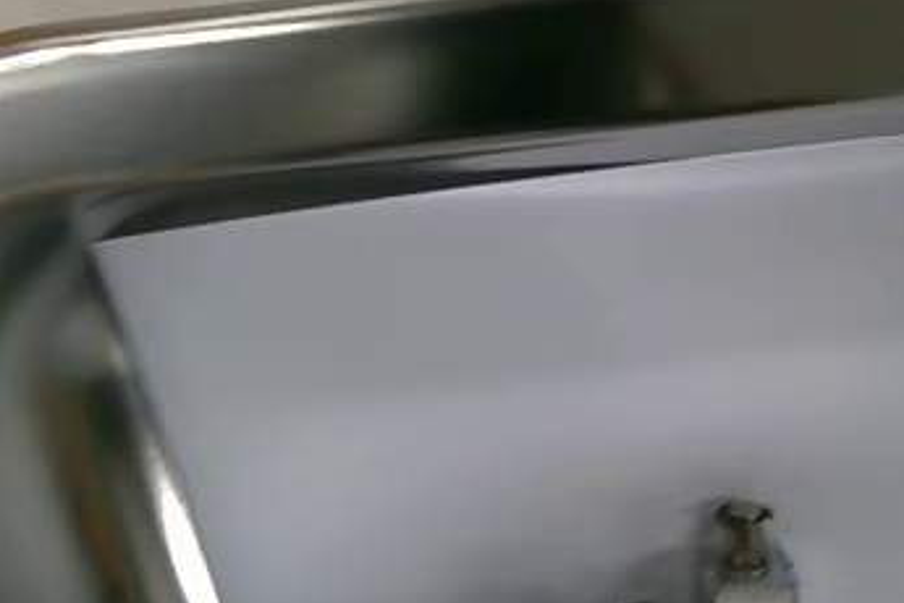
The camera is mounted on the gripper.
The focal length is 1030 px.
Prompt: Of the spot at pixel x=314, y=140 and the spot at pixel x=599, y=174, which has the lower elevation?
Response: The spot at pixel x=599, y=174 is lower.

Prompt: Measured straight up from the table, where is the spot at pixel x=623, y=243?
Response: It's 0.0 inches up.

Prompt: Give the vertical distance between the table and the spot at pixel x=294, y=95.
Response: It's 1.2 inches up.

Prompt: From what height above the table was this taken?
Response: It's 4.3 inches up.

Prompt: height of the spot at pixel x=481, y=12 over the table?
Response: Its height is 1.2 inches.

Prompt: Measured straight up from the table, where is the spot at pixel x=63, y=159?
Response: Its height is 1.2 inches.

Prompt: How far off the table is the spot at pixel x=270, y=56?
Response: Its height is 1.2 inches.

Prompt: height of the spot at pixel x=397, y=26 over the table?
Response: It's 1.2 inches up.

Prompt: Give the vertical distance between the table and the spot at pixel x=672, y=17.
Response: Its height is 1.2 inches.

